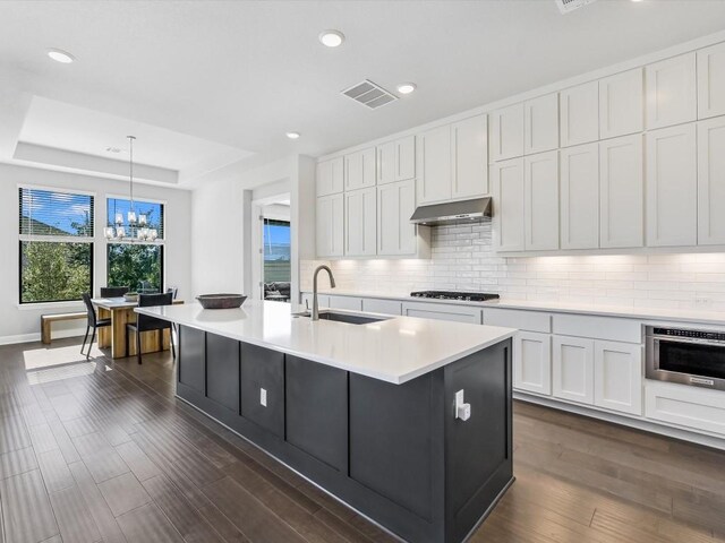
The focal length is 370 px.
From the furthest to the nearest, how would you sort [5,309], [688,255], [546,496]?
[5,309] → [688,255] → [546,496]

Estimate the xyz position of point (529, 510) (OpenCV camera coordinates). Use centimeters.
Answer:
(88, 126, 194)

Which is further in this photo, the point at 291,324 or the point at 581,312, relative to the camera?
the point at 581,312

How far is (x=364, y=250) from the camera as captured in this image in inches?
197

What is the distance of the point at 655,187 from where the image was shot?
2873mm

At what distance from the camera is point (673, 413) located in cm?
268

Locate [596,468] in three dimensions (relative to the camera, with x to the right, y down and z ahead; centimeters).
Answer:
(148, 125, 233)

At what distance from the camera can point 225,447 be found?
2641 millimetres

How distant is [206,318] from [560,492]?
8.49 feet

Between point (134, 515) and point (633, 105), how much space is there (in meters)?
4.37

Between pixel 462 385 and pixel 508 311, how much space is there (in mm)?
1890

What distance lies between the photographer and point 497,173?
12.2ft

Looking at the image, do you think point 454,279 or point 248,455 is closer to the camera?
point 248,455

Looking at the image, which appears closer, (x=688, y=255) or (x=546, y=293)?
(x=688, y=255)

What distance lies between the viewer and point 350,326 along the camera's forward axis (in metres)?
2.42

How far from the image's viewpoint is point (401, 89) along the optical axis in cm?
343

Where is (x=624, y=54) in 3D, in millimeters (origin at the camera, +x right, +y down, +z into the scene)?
(2037, -1685, 2865)

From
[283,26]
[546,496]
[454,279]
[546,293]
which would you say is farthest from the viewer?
[454,279]

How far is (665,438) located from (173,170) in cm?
839

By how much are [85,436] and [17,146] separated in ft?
17.4

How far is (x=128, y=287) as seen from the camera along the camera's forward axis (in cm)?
699

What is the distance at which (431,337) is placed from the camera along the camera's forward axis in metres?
2.03

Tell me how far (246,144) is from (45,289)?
4.67 meters
